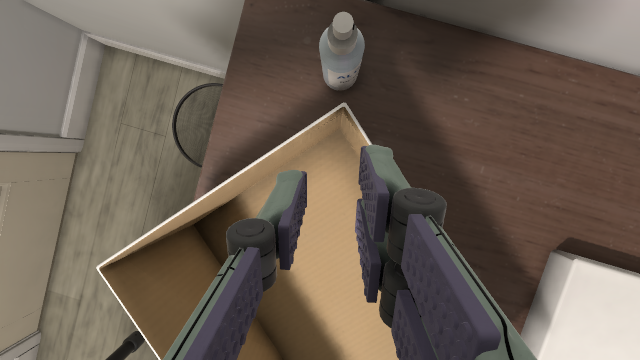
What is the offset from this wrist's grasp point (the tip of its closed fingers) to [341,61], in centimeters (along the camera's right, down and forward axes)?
(1.4, -11.4, 13.7)

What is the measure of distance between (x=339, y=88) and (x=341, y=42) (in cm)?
10.6

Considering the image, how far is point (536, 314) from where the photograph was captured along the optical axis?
1.184ft

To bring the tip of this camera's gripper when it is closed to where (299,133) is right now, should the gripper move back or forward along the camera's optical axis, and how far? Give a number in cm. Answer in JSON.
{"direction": "forward", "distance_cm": 8.6}

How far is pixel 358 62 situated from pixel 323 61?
3.1cm

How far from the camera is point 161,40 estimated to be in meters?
0.908

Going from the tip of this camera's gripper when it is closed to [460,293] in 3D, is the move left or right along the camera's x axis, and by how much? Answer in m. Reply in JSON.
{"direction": "right", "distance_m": 0.020}

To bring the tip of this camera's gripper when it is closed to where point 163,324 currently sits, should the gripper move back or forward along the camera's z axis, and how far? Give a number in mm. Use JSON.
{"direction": "forward", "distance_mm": 124}

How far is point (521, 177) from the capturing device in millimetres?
363

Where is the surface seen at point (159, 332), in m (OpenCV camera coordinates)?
(-0.127, 0.121, 0.246)

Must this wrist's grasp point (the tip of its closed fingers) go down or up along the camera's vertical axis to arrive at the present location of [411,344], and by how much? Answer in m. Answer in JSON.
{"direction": "down", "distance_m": 0.030}

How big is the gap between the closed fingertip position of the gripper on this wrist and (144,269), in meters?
0.221

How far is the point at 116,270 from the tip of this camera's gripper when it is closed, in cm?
20.8

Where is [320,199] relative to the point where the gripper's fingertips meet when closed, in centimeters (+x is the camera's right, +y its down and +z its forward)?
(-0.4, 1.2, 24.2)

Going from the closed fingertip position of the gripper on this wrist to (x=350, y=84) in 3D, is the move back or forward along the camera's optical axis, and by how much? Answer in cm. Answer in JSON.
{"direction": "forward", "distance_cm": 21.8}

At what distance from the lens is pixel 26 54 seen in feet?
3.146

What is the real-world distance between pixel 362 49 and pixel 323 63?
38 mm

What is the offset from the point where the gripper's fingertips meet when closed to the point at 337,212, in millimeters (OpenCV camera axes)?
(16, 27, 242)

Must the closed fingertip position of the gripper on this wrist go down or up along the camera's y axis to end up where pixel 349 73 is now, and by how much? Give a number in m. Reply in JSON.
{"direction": "up", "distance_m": 0.112}

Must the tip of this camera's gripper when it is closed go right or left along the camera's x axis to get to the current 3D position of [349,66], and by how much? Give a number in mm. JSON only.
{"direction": "right", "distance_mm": 21}
